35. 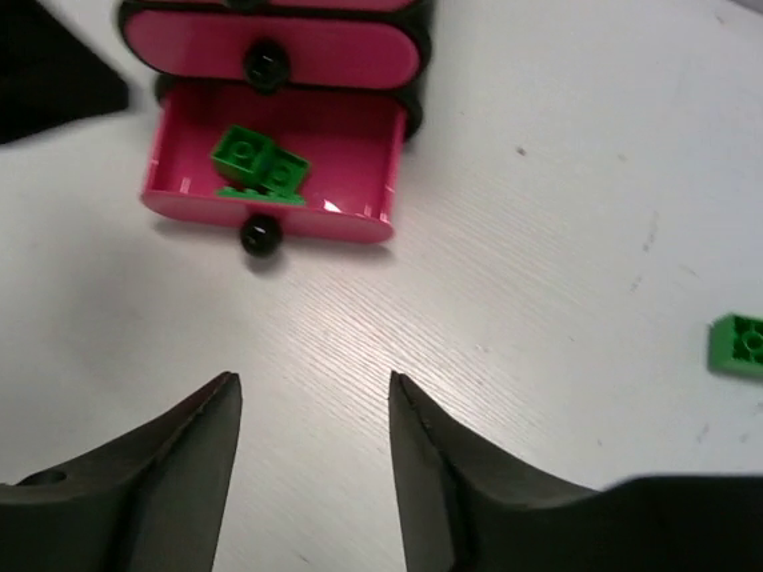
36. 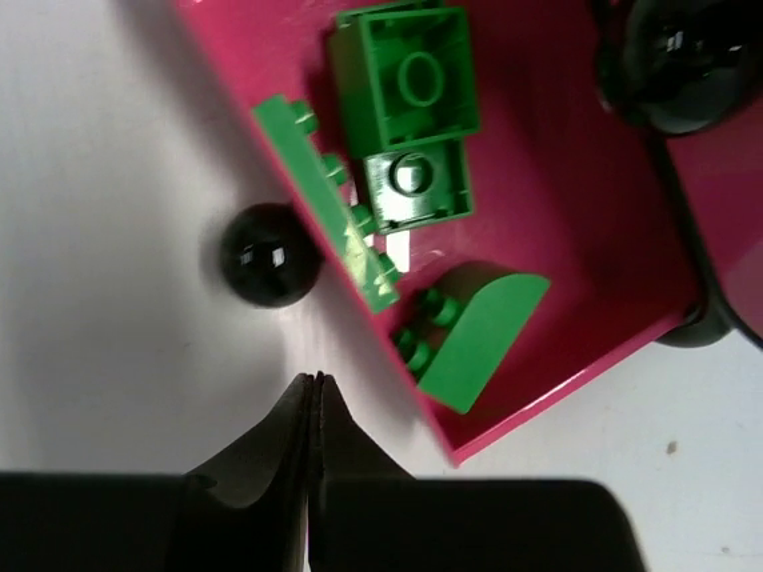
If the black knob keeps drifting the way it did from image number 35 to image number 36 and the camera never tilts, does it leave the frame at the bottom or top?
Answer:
bottom
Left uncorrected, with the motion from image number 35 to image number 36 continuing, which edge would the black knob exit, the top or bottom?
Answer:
bottom
